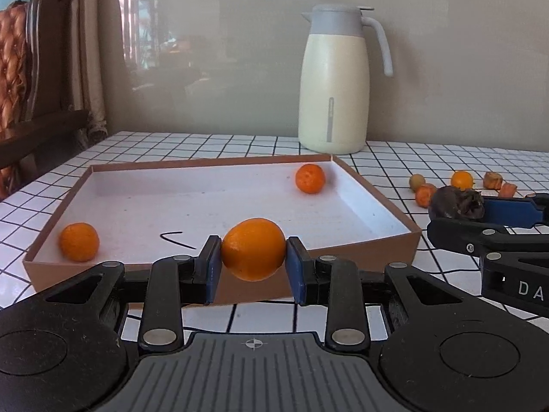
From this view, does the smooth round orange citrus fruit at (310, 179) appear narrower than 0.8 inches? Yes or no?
no
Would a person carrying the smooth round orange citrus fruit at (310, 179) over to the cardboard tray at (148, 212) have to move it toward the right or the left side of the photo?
left
